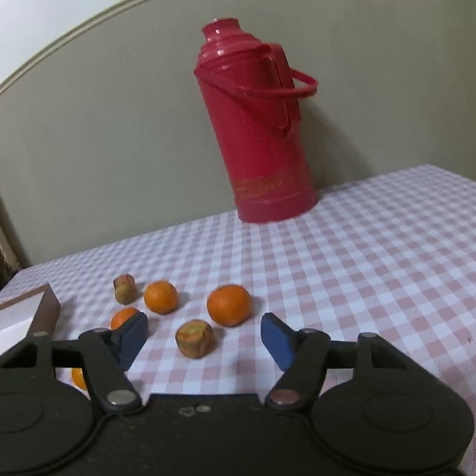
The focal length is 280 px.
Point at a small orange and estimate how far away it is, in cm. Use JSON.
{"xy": [162, 298], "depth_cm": 29.3}
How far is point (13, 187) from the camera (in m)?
0.653
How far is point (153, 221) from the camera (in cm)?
63.8
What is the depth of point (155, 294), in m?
0.295
